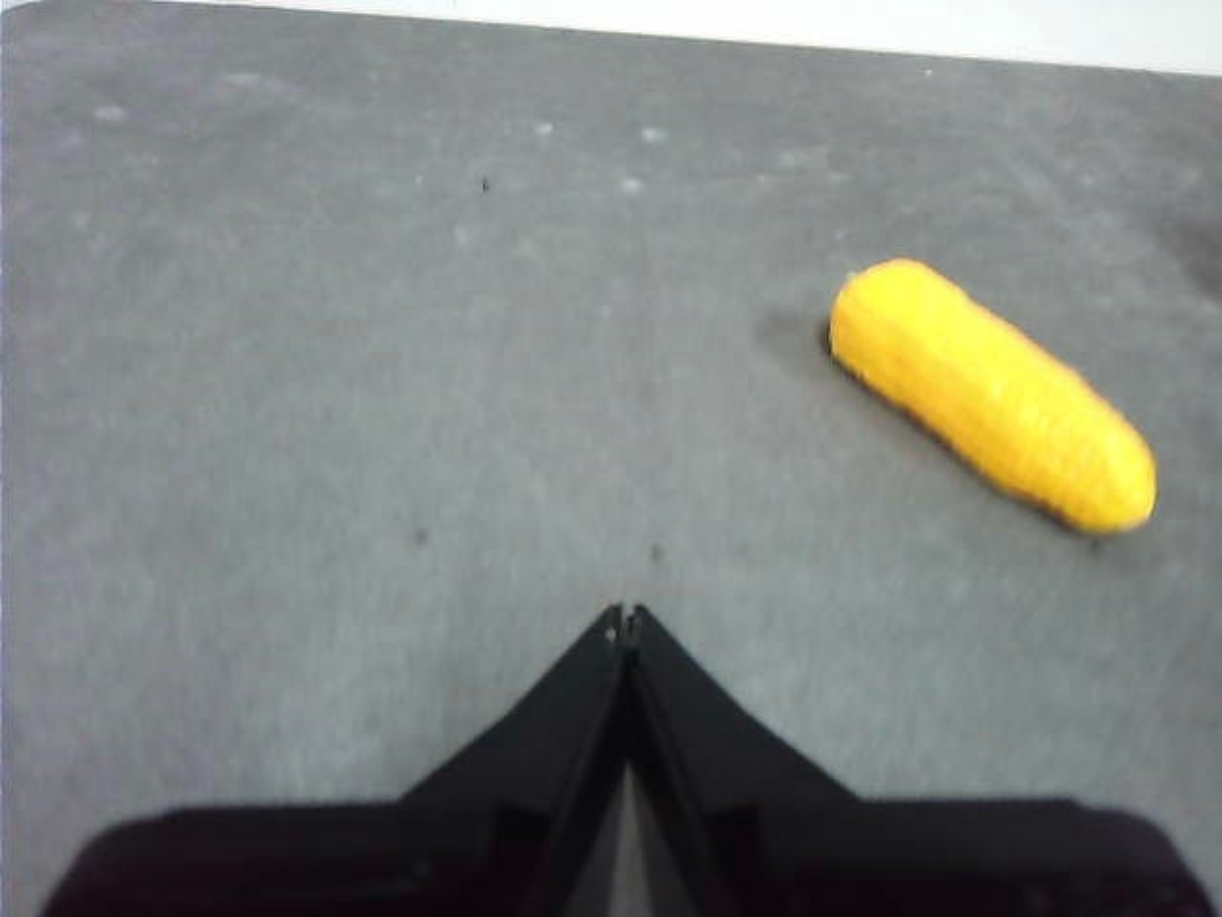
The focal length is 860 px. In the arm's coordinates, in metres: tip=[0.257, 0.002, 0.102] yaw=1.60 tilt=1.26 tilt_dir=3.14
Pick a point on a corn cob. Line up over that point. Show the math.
Corn cob: at (993, 396)
Where the gripper would land: (589, 912)
Error right in the image: about 0.131 m
Error up in the image: about 0.155 m
Image right, in the arm's axes = (cos(yaw), sin(yaw)) = (cos(1.60), sin(1.60)) = (-0.029, 1.000)
Image up, in the arm's axes = (-sin(yaw), cos(yaw)) = (-1.000, -0.029)
Move = error right * image right + error up * image up = 0.131 * (-0.029, 1.000) + 0.155 * (-1.000, -0.029) = (-0.159, 0.127) m
New position = tip + move = (0.257, 0.002) + (-0.159, 0.127) = (0.098, 0.129) m
Distance to move = sqrt((-0.159)^2 + 0.127^2) = 0.203 m
Lined up before moving (within 0.02 m)? 0.203 >= 0.02, so no
